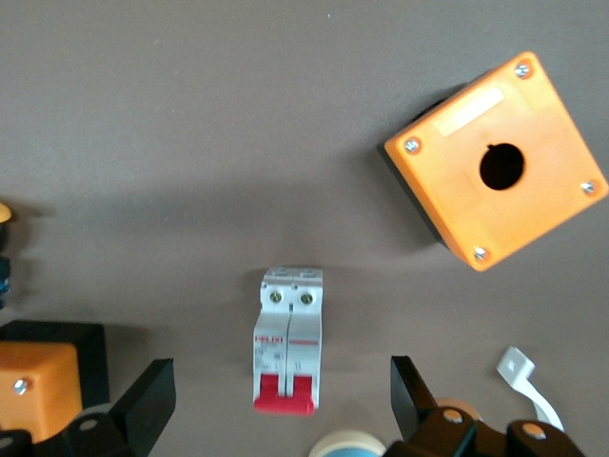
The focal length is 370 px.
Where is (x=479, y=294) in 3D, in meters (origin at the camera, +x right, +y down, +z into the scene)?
(0.118, 0.044, 0.250)

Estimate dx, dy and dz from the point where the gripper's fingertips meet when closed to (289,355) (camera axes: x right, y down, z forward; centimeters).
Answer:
(0.2, 0.6, 3.0)

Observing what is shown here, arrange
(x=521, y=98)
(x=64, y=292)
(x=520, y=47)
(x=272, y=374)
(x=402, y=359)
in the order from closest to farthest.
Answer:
(x=402, y=359), (x=521, y=98), (x=272, y=374), (x=520, y=47), (x=64, y=292)

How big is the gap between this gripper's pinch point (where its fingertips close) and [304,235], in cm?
10.1

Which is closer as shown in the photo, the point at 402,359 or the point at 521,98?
the point at 402,359

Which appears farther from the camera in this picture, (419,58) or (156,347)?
(156,347)

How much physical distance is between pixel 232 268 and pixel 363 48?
0.542 feet

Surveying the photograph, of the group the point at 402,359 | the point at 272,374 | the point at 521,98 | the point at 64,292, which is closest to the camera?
the point at 402,359

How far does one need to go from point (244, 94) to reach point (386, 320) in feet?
0.584

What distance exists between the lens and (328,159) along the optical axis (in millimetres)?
237

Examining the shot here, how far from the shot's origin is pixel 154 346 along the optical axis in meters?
0.268

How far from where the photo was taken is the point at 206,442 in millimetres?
282

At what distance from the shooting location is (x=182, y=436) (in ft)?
0.925

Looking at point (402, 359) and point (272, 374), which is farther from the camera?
point (272, 374)

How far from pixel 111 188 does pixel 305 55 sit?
155 mm

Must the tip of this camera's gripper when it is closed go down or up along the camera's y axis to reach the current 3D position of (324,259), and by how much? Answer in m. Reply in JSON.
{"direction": "up", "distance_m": 0.040}

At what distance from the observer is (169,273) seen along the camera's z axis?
257 mm

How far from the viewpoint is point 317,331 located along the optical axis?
19.5cm

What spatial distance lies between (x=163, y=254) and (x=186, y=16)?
0.503 ft

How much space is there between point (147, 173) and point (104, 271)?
0.078 metres

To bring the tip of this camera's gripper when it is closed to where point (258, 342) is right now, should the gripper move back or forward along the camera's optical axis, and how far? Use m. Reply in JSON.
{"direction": "forward", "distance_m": 0.030}

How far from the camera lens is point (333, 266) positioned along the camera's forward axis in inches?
9.87

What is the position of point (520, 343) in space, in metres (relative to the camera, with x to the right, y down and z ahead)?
(0.150, 0.079, 0.255)

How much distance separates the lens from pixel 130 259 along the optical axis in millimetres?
256

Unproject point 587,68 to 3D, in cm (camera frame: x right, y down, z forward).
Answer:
(16.9, -9.8, 22.0)

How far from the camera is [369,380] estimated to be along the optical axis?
266 mm
